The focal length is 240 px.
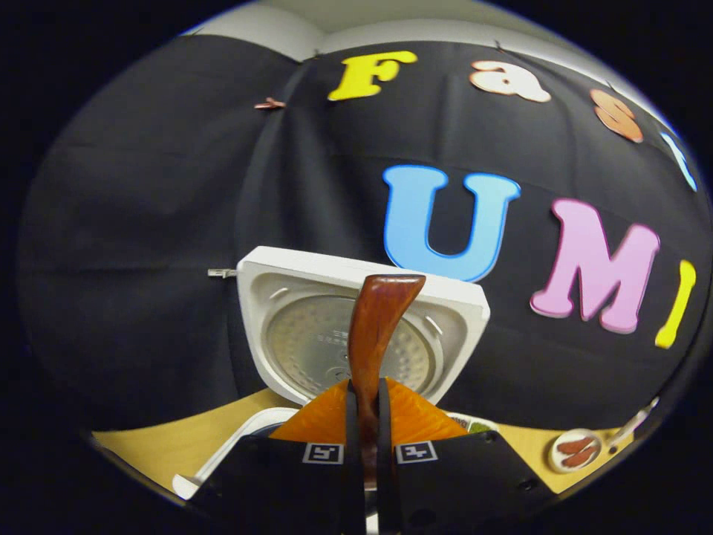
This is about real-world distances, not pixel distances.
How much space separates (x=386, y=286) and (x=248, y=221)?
0.66m

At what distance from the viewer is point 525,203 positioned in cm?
41.9

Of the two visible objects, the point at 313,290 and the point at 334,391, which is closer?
the point at 334,391

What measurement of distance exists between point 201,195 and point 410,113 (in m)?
0.71

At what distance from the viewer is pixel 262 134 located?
59.8 cm

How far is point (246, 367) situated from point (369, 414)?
2.707 ft

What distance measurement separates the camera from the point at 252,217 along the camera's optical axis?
63.9cm

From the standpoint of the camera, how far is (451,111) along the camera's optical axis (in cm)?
46.9

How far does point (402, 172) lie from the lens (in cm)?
53.0

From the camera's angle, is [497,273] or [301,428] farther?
[497,273]

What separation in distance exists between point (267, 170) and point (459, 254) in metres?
0.59

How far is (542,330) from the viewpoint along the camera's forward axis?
0.41m

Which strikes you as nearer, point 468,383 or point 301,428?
point 301,428

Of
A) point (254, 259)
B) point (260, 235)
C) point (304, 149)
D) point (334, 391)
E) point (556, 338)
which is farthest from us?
point (260, 235)

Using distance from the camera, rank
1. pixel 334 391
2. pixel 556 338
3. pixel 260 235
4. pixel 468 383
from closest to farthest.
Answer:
pixel 334 391
pixel 556 338
pixel 468 383
pixel 260 235

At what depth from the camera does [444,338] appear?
188mm

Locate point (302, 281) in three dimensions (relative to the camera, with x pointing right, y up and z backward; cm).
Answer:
(-4.6, -1.3, -19.7)

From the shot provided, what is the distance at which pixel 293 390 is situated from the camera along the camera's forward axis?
25.4 centimetres

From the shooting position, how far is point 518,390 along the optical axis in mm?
427

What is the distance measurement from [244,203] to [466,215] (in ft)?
2.00

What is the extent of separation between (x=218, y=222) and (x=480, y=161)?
77.1 cm

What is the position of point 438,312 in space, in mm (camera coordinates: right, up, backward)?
(66, -41, -179)

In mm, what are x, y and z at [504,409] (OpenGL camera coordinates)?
(402, -438, -441)
